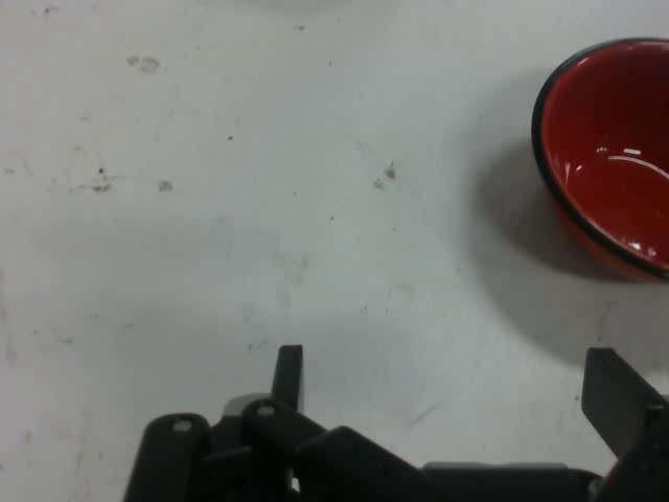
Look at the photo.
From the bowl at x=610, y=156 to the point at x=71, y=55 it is 13.6 inches.
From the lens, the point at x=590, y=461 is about 12.1 inches away.
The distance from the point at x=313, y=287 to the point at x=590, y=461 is 6.4 inches.
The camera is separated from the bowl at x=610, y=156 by 15.4 inches.
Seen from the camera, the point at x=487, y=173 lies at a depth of 15.2 inches.
